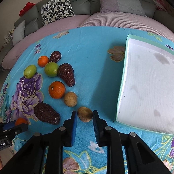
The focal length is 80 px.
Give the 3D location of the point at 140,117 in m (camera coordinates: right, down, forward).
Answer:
(0.088, 0.048, 0.107)

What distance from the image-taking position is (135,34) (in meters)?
0.23

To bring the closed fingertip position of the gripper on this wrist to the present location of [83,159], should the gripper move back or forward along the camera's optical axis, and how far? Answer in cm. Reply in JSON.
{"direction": "back", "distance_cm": 3.5}

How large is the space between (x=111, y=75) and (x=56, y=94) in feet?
0.37

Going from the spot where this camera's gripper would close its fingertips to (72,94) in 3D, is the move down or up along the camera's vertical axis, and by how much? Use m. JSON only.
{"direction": "up", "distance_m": 0.032}

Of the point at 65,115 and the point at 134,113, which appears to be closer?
the point at 134,113

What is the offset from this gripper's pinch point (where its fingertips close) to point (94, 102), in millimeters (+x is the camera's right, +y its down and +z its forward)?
(17, -17, 13)

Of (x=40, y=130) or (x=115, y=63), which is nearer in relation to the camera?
(x=40, y=130)

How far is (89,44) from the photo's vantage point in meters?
0.23

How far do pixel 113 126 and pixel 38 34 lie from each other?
0.84m

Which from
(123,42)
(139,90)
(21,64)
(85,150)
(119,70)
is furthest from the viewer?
(21,64)

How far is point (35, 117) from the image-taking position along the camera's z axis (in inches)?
5.96

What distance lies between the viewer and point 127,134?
0.07 meters

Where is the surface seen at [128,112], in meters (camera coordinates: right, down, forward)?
(0.068, 0.041, 0.116)

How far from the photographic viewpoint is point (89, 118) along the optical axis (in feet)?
0.39

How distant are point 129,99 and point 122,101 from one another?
0.01m

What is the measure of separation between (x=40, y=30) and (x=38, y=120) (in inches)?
33.34

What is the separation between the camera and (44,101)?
0.17m

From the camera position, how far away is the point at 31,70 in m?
0.21

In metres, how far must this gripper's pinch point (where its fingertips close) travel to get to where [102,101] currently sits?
0.04

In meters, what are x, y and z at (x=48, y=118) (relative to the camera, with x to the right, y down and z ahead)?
(-0.067, 0.055, 0.124)

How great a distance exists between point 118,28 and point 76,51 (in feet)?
0.72

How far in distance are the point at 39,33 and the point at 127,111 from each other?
32.48 inches

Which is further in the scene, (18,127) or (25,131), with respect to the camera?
(25,131)

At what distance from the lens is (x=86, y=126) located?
0.403 feet

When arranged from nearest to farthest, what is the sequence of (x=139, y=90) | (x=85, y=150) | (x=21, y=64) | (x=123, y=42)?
(x=85, y=150), (x=139, y=90), (x=123, y=42), (x=21, y=64)

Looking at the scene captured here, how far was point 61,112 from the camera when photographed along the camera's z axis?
14.5 centimetres
